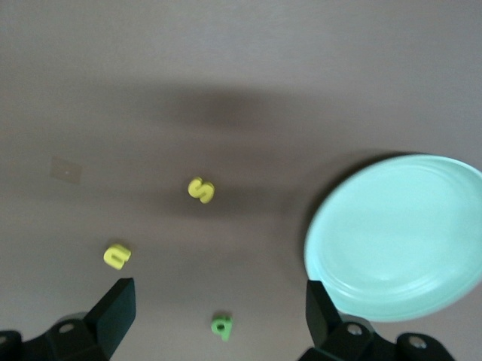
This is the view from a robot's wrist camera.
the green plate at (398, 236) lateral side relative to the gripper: right
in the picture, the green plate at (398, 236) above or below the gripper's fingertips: above
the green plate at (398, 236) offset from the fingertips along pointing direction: 14.8 cm
